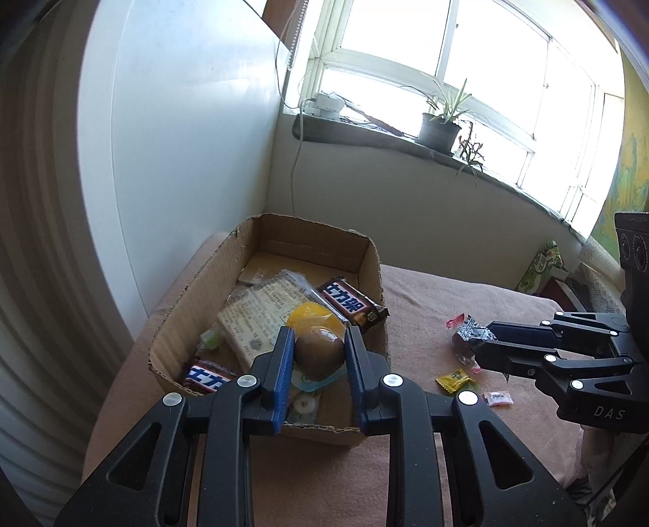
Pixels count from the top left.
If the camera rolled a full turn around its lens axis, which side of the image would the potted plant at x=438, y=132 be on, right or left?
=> right
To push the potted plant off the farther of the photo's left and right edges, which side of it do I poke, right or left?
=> right
